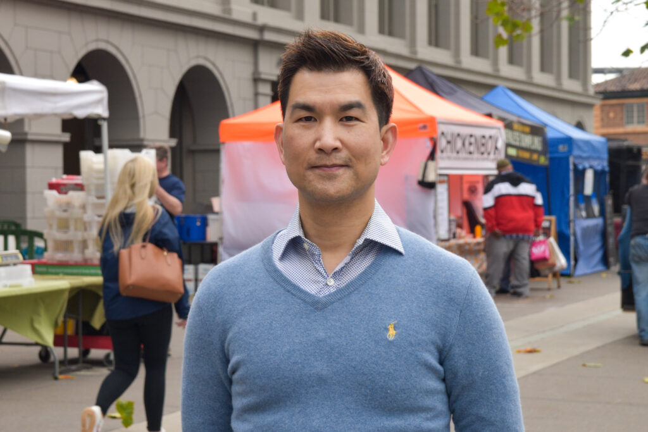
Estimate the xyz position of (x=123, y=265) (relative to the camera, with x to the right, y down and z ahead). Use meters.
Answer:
(-1.32, 0.33, 6.30)

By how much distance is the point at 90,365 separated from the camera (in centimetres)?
944

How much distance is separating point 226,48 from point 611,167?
10.4 m

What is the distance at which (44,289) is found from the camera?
8.61 meters

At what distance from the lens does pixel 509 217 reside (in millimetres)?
15078

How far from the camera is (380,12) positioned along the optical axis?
2939 cm

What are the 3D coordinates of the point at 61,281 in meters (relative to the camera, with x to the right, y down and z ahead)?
(-2.44, 0.61, 8.91)

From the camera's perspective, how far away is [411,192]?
13.0 metres

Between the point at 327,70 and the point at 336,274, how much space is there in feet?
1.43

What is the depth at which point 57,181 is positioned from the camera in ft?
33.0

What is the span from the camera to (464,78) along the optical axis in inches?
1266

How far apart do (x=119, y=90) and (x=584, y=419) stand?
14623 mm

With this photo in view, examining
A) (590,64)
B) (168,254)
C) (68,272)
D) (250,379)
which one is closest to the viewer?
(250,379)

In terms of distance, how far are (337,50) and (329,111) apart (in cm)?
13

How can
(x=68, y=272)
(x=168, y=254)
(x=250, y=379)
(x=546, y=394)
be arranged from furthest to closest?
(x=68, y=272), (x=546, y=394), (x=168, y=254), (x=250, y=379)

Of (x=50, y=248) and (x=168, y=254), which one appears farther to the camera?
(x=50, y=248)

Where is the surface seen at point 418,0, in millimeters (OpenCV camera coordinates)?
(2981, -6800, 30109)

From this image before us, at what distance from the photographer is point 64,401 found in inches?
308

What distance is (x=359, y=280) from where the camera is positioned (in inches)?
78.1

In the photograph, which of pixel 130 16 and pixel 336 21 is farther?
pixel 336 21

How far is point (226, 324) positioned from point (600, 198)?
20.0 meters

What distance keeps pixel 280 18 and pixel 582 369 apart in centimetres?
1632

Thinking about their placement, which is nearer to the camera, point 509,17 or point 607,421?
point 607,421
